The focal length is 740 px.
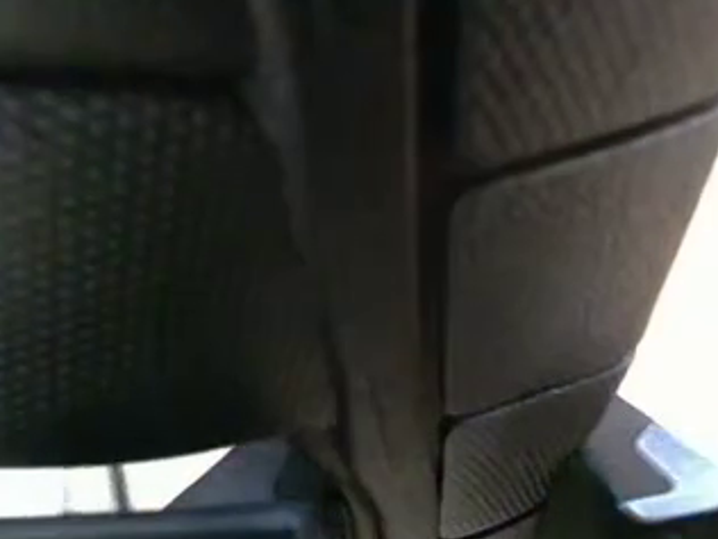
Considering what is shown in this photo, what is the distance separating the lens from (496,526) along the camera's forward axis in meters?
0.077

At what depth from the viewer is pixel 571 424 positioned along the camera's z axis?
0.070 m

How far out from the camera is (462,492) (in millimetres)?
72

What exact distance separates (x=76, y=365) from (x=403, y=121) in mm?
29

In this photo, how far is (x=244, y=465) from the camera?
6.7cm

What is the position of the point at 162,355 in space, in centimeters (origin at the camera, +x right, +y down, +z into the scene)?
(-1.4, 0.6, 5.5)

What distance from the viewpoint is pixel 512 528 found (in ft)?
0.252

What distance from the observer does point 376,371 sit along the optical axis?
2.48 inches

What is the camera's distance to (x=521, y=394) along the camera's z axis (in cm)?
6.7

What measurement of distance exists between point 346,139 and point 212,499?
3.2cm

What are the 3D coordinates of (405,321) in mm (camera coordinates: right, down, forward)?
(4, 4, 60)

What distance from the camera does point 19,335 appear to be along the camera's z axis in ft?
0.167

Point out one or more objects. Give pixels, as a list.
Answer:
- textured black strap [82,171]
